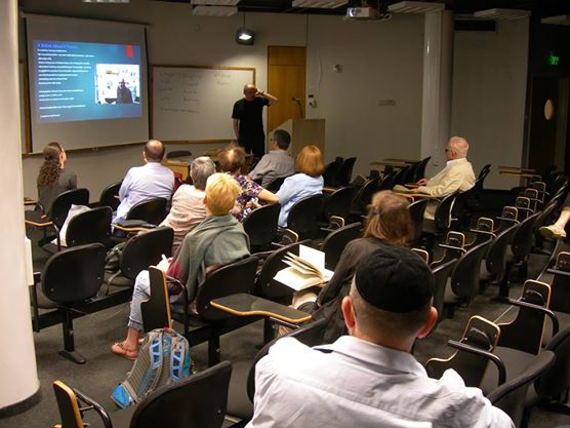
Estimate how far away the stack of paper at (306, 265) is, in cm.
362.3
